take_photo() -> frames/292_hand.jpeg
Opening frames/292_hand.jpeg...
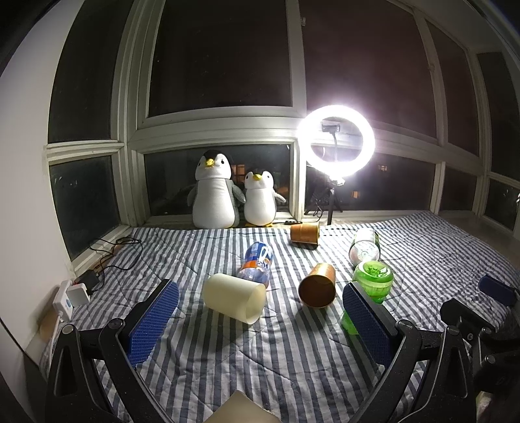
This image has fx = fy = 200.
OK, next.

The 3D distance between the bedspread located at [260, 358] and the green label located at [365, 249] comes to 354 mm.
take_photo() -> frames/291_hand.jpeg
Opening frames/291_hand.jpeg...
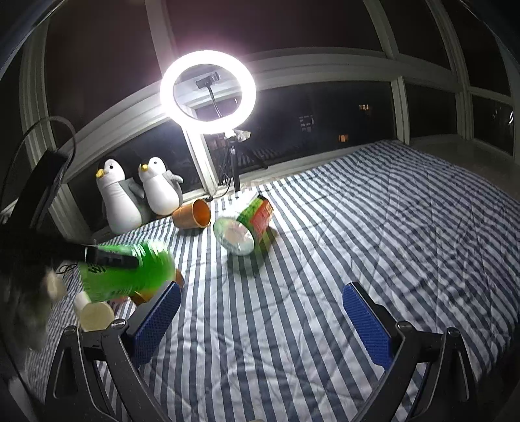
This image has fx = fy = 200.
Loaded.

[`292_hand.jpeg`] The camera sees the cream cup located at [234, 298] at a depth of 302 mm.
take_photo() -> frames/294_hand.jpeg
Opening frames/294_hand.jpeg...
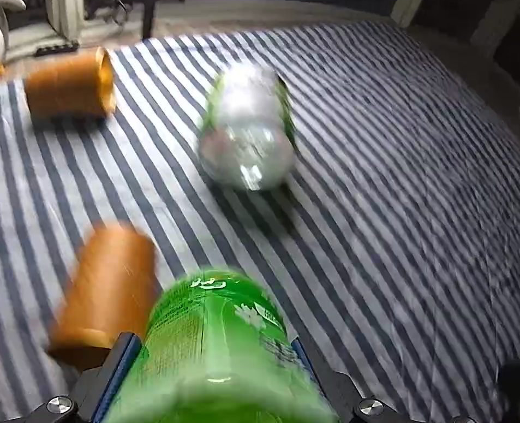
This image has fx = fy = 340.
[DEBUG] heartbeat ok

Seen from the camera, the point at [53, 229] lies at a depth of 239 mm.
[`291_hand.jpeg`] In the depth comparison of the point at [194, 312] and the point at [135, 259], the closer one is the point at [135, 259].
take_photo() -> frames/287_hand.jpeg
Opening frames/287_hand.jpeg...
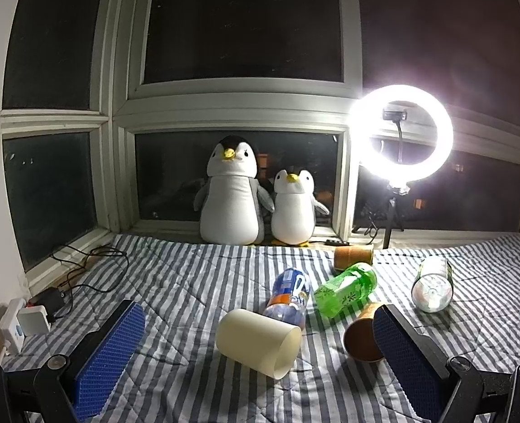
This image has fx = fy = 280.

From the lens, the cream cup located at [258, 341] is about 310 mm away.
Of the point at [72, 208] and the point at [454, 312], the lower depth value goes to the point at [454, 312].
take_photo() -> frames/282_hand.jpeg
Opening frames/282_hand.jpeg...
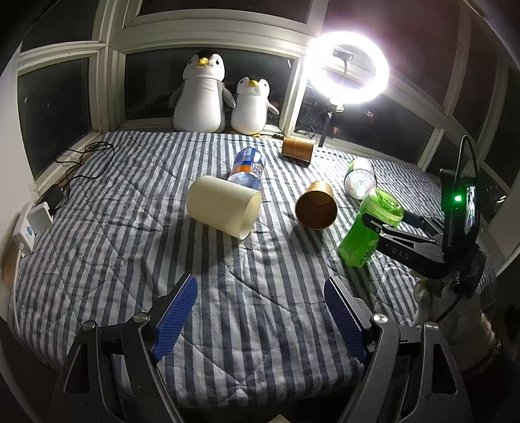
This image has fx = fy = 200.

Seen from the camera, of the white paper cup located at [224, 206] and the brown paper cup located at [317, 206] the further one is the brown paper cup.
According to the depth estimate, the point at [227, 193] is 265 mm from the camera.
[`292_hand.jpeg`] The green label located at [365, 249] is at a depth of 446 mm.
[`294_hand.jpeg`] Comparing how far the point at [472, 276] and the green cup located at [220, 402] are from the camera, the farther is the point at [472, 276].
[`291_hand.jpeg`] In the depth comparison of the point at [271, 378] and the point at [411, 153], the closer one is the point at [271, 378].
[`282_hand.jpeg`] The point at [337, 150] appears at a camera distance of 739 mm.
